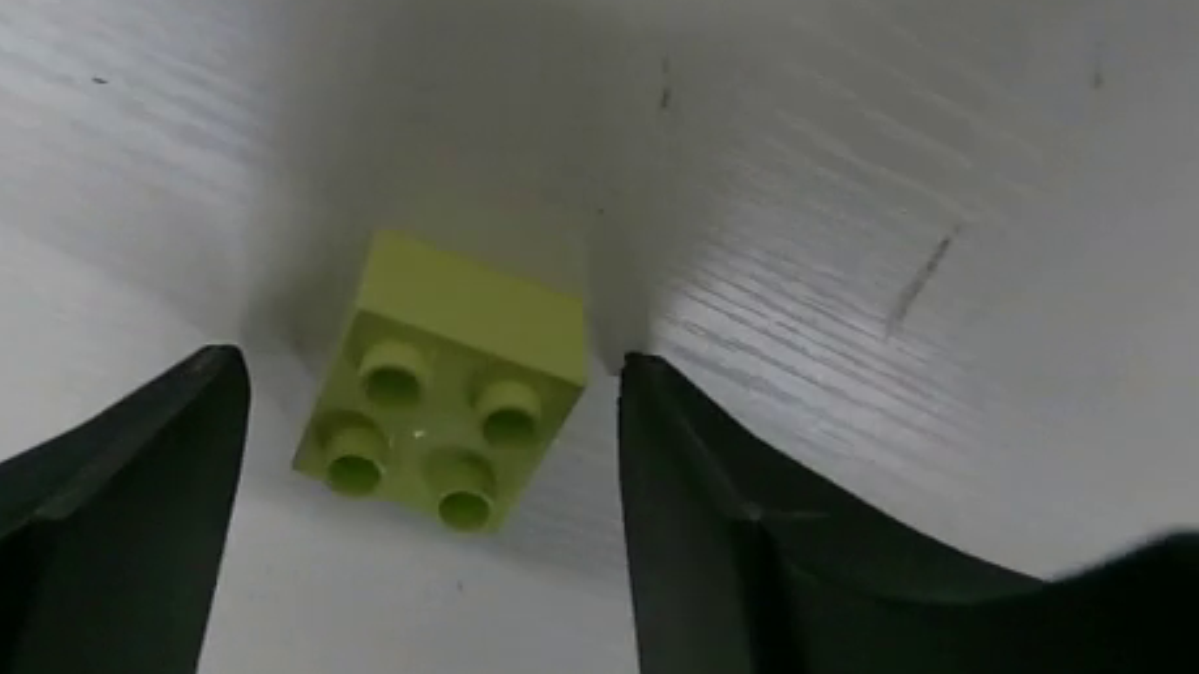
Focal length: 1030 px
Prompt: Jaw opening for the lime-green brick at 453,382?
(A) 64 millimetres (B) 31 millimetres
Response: B

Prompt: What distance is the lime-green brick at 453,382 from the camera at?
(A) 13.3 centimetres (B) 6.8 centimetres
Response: A

